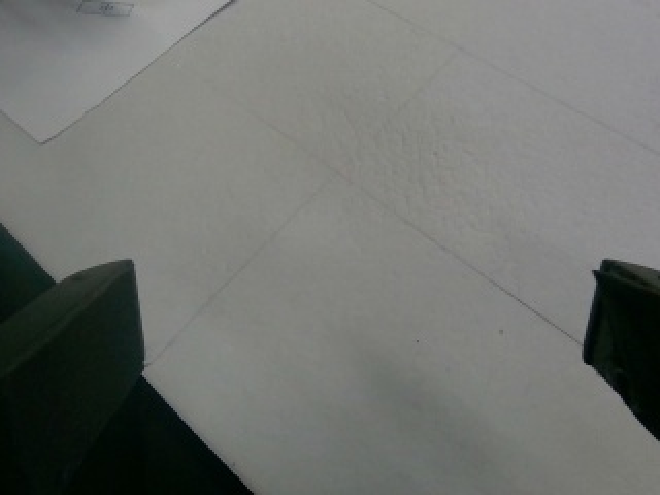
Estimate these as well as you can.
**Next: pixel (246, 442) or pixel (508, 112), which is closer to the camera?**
Pixel (246, 442)

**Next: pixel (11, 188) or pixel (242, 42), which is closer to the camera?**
Pixel (11, 188)

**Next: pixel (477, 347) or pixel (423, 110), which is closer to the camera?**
Pixel (477, 347)

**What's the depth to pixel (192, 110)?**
About 205 millimeters

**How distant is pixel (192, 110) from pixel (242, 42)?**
About 47 millimeters

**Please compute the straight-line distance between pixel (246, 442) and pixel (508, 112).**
About 173 millimeters

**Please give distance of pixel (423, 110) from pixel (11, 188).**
About 185 millimeters

